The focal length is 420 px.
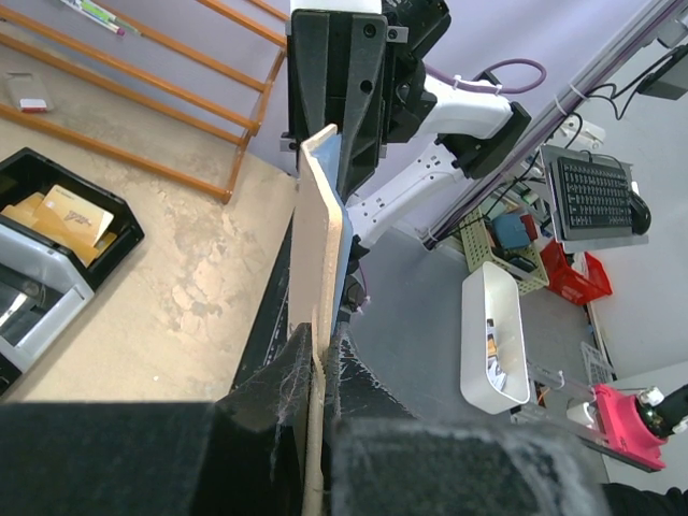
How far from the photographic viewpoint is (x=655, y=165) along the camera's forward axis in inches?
102.26

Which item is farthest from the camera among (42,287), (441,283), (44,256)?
(441,283)

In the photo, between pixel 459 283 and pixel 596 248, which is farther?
pixel 459 283

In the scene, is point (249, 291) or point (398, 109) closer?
point (398, 109)

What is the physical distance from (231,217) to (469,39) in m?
0.533

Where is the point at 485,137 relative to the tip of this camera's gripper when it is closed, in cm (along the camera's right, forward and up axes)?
(19.1, 41.1, 19.2)

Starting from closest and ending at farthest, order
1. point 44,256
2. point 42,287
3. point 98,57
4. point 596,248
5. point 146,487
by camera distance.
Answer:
1. point 146,487
2. point 44,256
3. point 42,287
4. point 98,57
5. point 596,248

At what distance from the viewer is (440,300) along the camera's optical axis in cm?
94.3

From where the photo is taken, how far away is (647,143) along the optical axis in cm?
250.2

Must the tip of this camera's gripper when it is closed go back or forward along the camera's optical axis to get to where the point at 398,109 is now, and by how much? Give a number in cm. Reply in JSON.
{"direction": "forward", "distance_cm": 23.9}

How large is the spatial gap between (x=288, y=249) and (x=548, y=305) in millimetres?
2647

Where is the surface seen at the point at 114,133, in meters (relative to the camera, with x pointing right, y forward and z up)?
(-0.424, 0.747, 0.230)

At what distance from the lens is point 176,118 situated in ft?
2.735

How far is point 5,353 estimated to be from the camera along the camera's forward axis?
1.423 feet

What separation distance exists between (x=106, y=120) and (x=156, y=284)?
1.158ft

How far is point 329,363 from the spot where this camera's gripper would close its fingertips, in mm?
44

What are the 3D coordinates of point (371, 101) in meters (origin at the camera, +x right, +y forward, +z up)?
(0.014, 0.269, 0.103)

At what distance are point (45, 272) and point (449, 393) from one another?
67.4 centimetres

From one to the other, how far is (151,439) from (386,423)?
1.8 cm

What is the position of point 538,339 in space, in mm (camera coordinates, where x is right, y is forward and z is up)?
(1191, 2626, -489)

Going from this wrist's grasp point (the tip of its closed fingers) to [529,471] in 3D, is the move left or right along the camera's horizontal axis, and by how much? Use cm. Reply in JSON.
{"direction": "right", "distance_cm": 2.1}

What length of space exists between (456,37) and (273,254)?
0.508 meters

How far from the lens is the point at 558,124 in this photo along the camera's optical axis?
77.8cm

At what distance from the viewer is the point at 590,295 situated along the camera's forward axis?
3.134 m

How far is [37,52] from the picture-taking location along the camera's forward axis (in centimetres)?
73.4

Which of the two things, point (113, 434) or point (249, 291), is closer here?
point (113, 434)

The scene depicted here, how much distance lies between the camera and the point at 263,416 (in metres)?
0.068
